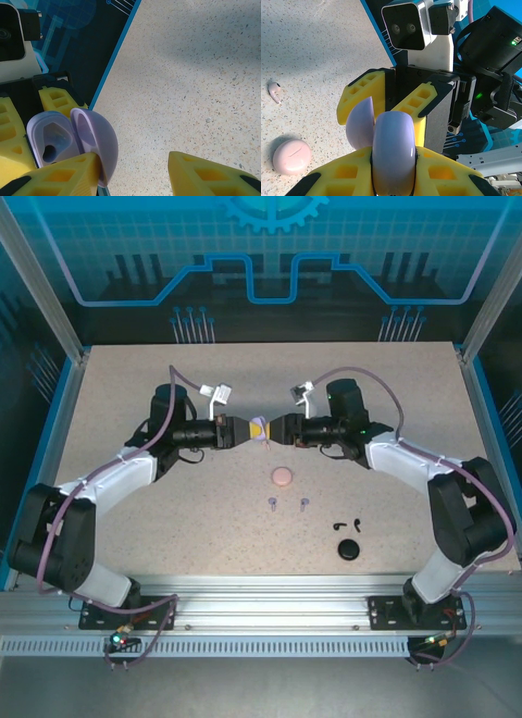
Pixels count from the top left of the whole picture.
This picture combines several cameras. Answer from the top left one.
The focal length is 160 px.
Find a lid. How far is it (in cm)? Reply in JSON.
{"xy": [96, 143], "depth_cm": 8.0}
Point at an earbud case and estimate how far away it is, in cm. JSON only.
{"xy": [51, 141], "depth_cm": 8.8}
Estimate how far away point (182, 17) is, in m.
0.36
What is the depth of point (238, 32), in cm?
24.5
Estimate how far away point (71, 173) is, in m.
0.07
